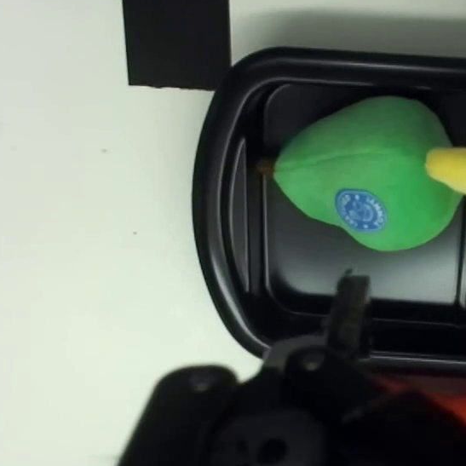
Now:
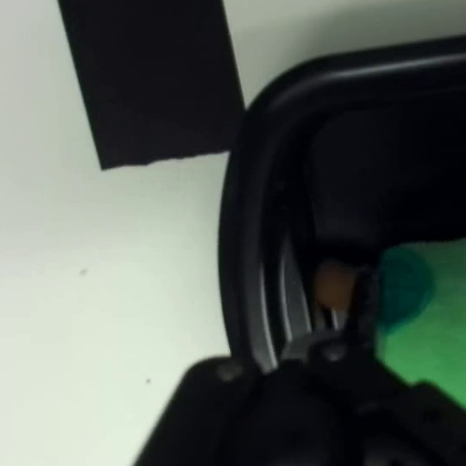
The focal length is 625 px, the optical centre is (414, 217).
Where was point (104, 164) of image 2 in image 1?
[131, 82]
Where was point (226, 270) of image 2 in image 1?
[199, 168]
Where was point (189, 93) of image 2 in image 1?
[196, 46]
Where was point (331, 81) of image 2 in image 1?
[286, 63]
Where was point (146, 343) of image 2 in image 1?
[137, 207]
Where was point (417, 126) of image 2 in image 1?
[342, 100]
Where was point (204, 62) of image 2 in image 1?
[209, 28]
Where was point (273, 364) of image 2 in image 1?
[218, 234]
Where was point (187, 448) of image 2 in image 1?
on the gripper
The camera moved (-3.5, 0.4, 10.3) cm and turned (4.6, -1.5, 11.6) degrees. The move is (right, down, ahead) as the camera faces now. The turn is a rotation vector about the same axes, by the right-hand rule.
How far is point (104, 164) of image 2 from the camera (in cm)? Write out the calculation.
Same point in image 1: (131, 82)
Lens distortion: small
With the camera's turn undone = (131, 82) rotated by (-4.6, 1.5, -11.6) degrees = (137, 191)
Disparity in x = 137 - 104 = 33 px
Pixels from centre = 137 - 414 = -277 px
Depth = (focal length * move right - pixels from centre * move ahead) / disparity = (625 * (-3.5) - (-277) * 10.3) / 33 = (-2187.5 - (-2853.1)) / 33 = 665.6 / 33 = 20.2 cm
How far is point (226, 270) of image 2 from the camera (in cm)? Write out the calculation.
Same point in image 1: (199, 168)
Lens distortion: small
With the camera's turn undone = (199, 168) rotated by (-4.6, 1.5, -11.6) degrees = (217, 260)
Disparity in y = 260 - 270 = -10 px
Pixels from centre = 260 - 217 = 43 px
Depth = (focal length * move down - pixels from centre * move ahead) / disparity = (625 * 0.4 - 43 * 10.3) / (-10) = (250 - 442.9) / (-10) = -192.9 / (-10) = 19.3 cm
